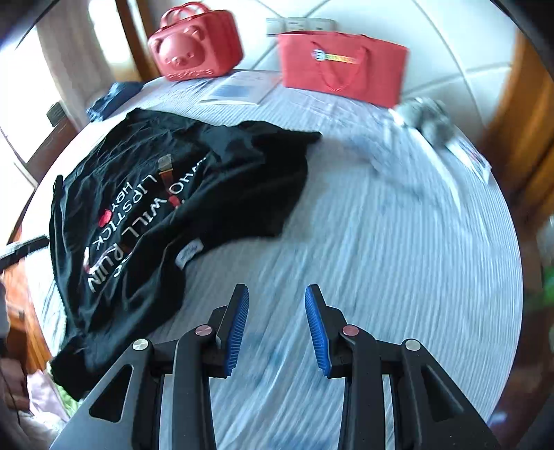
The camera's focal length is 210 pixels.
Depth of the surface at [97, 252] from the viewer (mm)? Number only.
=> 244
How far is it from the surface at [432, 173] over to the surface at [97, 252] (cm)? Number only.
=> 55.1
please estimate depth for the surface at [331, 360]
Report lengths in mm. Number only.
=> 65
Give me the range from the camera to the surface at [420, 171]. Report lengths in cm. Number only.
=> 27.5
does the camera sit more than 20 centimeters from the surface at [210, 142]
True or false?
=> true
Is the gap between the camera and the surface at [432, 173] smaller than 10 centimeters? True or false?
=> false
